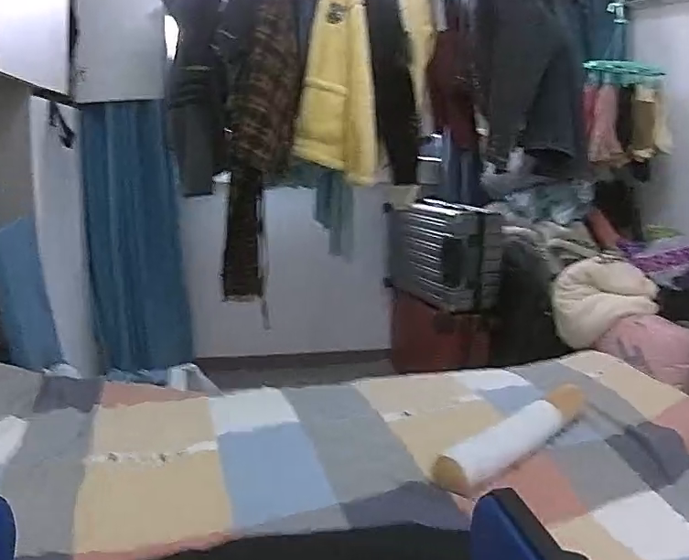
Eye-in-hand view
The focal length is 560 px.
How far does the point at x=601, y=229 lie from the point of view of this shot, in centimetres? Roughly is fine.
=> 233 cm
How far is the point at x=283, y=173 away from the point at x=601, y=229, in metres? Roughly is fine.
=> 1.56 m
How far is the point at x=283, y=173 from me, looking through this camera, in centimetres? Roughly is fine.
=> 152 cm
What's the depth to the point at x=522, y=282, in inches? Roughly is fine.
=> 94 in
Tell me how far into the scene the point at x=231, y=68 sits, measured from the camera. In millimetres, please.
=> 1656 mm
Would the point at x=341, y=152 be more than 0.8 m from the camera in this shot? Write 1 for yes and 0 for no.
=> 1
